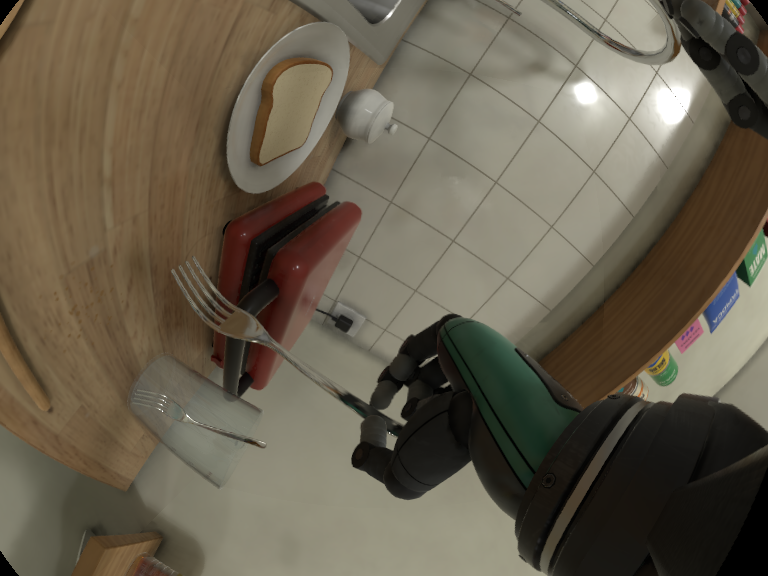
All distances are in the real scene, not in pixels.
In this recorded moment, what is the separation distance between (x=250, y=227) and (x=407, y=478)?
10.66 inches

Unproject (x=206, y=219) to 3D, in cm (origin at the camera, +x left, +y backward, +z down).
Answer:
(18.0, -24.0, -7.0)

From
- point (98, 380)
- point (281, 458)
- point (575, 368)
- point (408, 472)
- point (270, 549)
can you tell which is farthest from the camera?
point (575, 368)

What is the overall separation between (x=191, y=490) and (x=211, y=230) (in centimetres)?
44.8

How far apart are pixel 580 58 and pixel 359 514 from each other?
0.98m

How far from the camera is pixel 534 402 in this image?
0.07m

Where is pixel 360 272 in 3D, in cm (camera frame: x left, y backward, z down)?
(5.5, -65.1, -3.6)

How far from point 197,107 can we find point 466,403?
0.24 meters

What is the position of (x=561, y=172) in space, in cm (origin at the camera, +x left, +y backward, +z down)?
(-34.0, -43.1, -22.1)

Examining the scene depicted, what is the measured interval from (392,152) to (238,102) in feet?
1.24

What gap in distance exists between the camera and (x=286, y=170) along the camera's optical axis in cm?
31.7

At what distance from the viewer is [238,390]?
0.37m

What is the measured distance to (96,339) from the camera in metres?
0.14

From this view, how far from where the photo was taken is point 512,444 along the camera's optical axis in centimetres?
6.3

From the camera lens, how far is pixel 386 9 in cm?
26.0

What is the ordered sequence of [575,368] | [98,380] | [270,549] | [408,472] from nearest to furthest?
[408,472] < [98,380] < [270,549] < [575,368]

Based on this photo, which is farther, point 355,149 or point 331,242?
point 355,149

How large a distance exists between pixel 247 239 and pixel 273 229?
4.2 centimetres

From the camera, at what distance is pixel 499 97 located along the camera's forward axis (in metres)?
0.39

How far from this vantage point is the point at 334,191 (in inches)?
22.06

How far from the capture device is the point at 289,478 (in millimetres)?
434

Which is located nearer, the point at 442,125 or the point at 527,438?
the point at 527,438

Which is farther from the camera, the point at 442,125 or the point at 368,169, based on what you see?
the point at 368,169
